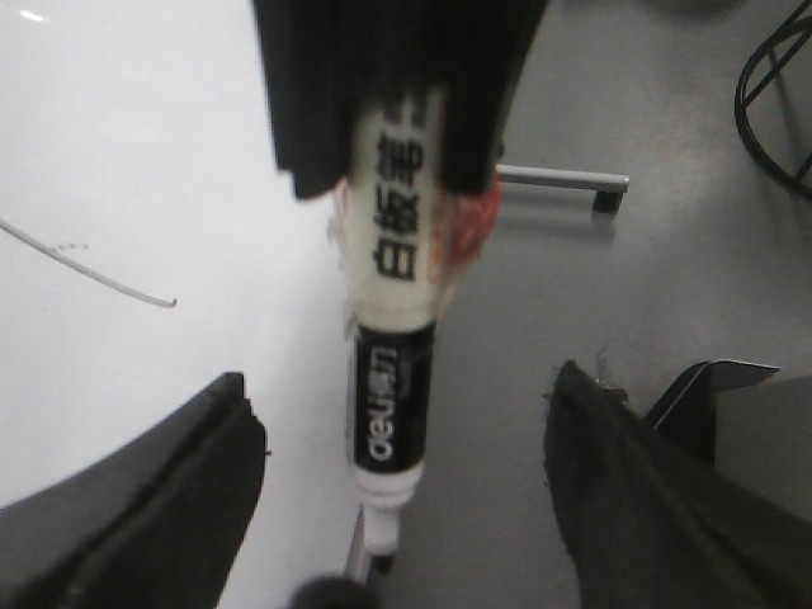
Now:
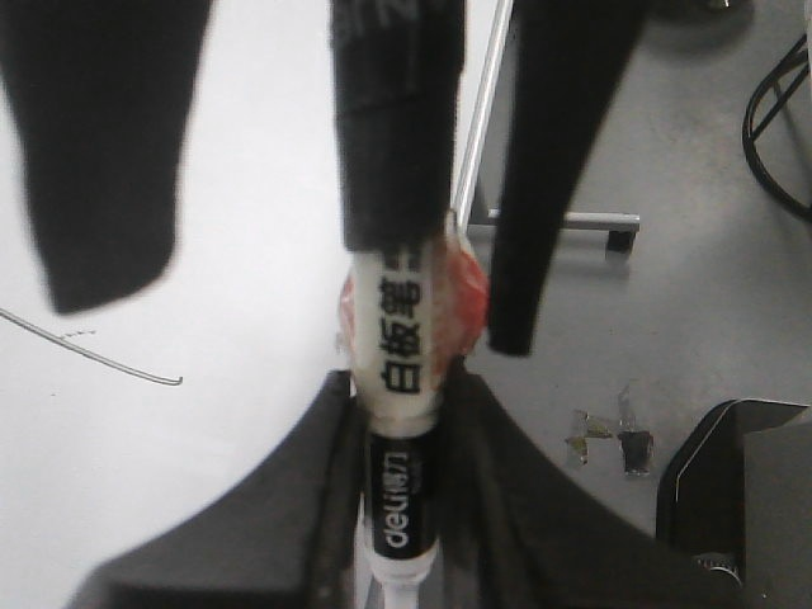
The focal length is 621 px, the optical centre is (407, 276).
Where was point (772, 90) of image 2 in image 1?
[767, 57]
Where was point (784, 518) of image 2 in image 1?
[752, 472]
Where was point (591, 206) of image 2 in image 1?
[581, 165]
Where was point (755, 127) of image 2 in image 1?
[748, 93]
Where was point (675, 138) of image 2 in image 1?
[668, 102]
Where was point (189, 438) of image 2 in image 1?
[182, 360]
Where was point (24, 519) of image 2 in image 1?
[14, 431]
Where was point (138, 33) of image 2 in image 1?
moved
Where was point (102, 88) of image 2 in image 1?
moved
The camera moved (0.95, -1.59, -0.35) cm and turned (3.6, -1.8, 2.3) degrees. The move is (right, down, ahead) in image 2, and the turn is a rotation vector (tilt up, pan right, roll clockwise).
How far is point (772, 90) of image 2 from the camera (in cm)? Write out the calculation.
Match in image 1: (767, 57)
Lens distortion: small
Without the rotation = (767, 57) rotated by (-3.6, 1.8, -2.3) degrees = (777, 82)
Disparity in y = 82 - 90 = -8 px, too small to triangulate
Estimated depth ≈ 146.6 cm
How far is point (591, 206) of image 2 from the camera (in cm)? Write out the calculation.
Match in image 1: (581, 165)
Lens distortion: small
Without the rotation = (581, 165) rotated by (-3.6, 1.8, -2.3) degrees = (597, 197)
Disparity in y = 197 - 206 = -9 px, too small to triangulate
Estimated depth ≈ 142.3 cm
